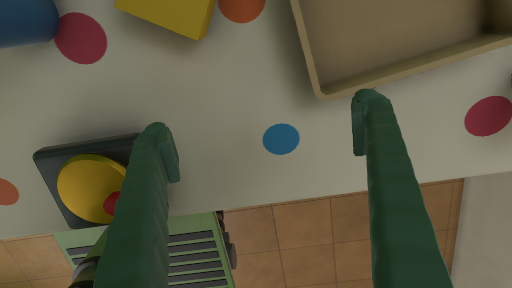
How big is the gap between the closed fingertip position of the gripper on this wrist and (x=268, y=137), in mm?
172

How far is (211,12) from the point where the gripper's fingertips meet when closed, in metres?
0.18

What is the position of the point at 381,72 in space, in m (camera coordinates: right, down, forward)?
(0.148, -0.084, 0.338)

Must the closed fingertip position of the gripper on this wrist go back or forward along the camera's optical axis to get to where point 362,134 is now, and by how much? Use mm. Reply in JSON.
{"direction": "back", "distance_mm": 43}

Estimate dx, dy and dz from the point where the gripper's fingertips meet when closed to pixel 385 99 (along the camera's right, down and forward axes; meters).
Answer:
(0.087, -0.019, -0.032)

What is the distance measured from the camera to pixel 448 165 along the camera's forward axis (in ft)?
1.38

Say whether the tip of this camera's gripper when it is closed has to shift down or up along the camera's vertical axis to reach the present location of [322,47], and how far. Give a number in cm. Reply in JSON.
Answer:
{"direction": "up", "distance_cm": 10.6}

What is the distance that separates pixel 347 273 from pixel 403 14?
1636mm

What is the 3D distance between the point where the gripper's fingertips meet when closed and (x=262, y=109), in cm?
15.9

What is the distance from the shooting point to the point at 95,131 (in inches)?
15.89

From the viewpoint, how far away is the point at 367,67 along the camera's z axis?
35.9 centimetres

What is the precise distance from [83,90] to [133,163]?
0.888 ft

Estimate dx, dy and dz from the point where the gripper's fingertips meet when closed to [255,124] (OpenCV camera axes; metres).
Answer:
(-0.005, -0.015, 0.164)

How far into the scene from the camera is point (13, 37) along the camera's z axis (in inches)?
11.28

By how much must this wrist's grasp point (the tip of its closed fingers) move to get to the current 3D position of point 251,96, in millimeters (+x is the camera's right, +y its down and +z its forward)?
(-10, -51, 148)

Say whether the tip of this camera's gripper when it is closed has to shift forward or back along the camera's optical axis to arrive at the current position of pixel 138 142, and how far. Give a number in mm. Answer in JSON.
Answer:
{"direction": "back", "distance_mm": 24}

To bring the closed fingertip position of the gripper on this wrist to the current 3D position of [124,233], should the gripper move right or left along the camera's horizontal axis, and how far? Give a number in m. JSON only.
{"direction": "left", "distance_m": 0.055}

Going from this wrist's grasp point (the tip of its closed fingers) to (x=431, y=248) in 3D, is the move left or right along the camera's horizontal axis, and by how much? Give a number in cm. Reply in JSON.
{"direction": "right", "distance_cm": 4.4}

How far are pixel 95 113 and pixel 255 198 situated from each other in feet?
0.85

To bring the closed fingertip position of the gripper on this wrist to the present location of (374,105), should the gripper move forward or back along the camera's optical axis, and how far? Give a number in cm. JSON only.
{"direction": "back", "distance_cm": 3.7}
